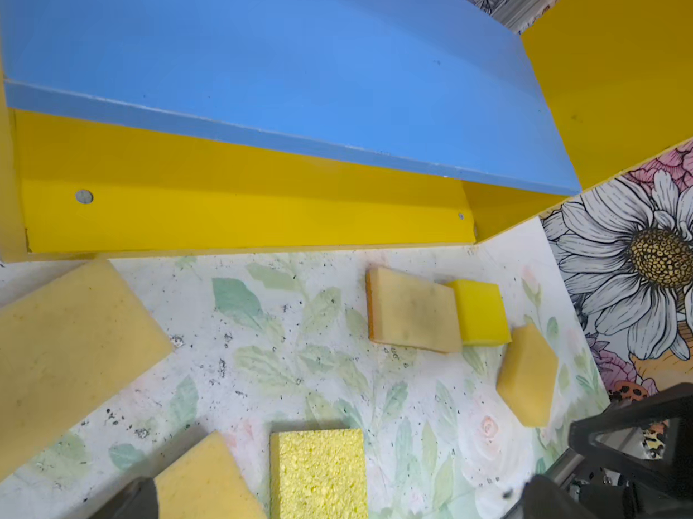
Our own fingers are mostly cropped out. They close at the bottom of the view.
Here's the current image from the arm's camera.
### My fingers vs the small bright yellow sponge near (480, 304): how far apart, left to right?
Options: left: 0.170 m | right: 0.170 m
right: 0.170 m

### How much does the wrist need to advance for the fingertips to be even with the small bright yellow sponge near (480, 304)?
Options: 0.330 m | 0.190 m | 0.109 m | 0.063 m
0.330 m

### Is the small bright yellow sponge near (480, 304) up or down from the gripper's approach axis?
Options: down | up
down

